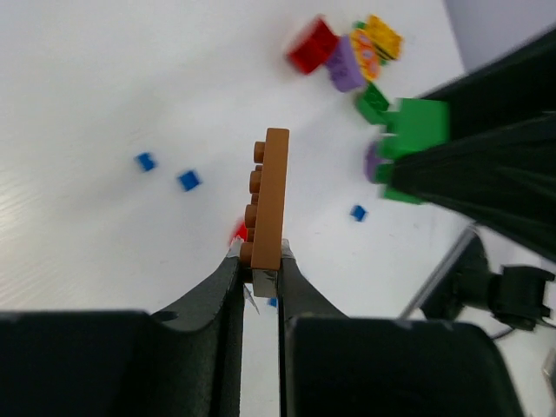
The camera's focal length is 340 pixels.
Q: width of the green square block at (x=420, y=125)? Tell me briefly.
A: Around 23mm across.
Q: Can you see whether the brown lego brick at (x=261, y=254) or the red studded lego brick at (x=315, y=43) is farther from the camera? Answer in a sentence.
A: The red studded lego brick is further away.
